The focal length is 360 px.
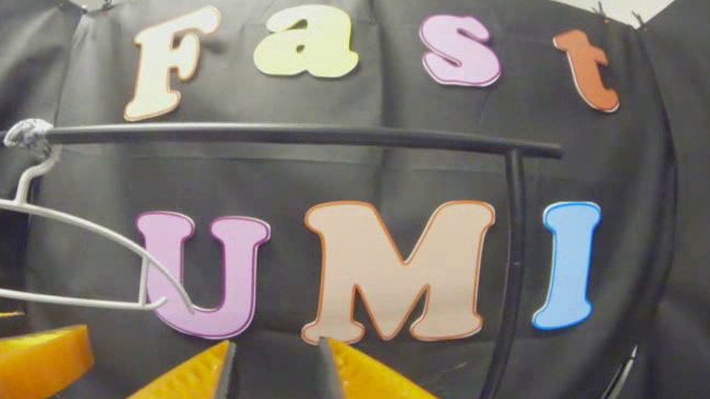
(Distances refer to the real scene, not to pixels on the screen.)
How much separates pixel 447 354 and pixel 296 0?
1025 millimetres

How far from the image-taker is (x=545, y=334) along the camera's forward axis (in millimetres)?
649

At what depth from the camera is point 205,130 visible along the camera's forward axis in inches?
10.47

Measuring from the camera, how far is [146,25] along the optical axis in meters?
0.771

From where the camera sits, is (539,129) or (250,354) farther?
(539,129)

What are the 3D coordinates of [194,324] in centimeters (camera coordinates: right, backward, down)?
(-31.8, -61.6, 29.9)

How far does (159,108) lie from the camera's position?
70.7 centimetres

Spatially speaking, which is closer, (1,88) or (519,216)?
(519,216)

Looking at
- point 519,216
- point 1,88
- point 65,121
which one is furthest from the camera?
point 65,121

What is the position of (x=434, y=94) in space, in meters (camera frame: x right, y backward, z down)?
(0.186, -0.727, -0.260)

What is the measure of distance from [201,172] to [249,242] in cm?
20.4

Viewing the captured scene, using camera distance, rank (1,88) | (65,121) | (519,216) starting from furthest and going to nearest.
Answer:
1. (65,121)
2. (1,88)
3. (519,216)

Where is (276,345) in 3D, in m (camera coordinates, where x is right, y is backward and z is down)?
(-0.141, -0.615, 0.327)

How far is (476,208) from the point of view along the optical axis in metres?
0.653

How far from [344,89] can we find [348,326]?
55.1 centimetres

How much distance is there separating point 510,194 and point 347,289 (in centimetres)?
40.0

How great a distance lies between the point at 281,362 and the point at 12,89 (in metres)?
0.998

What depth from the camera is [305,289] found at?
0.636 m

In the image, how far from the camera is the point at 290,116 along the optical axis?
70.4 cm

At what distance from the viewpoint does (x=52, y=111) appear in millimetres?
655

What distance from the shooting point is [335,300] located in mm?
627

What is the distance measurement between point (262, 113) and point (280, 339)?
53.6 cm

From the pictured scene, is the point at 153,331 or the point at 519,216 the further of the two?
the point at 153,331
